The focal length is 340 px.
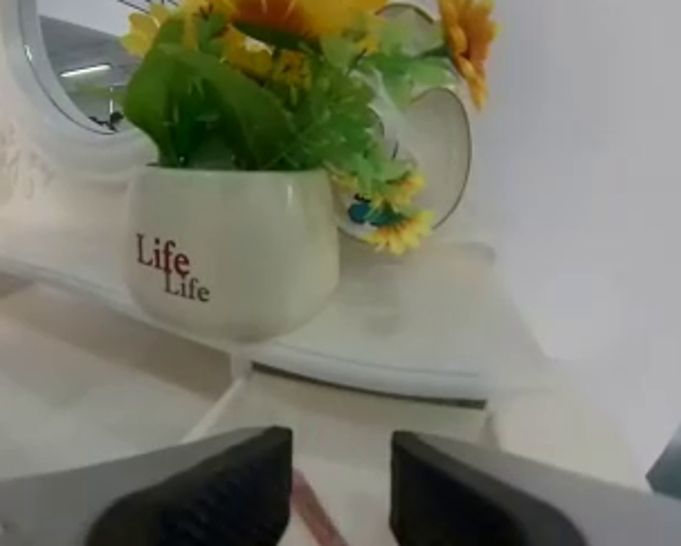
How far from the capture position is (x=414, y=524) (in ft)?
0.293

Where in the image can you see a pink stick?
[336,540]

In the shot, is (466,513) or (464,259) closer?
(466,513)

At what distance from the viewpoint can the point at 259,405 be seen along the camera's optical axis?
0.581 feet

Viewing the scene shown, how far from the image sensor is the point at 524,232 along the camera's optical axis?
24.5 centimetres

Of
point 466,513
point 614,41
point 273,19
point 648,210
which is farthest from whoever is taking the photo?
point 648,210

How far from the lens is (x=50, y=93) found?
302 mm

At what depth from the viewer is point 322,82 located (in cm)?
13.0

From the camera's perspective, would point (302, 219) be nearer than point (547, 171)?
Yes

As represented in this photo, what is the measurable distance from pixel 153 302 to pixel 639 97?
35.5 cm

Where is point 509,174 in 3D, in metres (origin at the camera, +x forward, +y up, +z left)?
(0.230, 0.073, -0.125)

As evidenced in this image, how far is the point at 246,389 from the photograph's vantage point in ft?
0.584

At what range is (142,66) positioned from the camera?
11.1 centimetres

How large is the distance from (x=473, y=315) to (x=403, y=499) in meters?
0.122

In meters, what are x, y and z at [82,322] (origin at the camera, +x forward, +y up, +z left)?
(0.307, -0.054, 0.272)

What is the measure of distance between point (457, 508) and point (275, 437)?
5.7 centimetres

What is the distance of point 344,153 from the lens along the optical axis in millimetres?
150

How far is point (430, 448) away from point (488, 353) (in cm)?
8.2
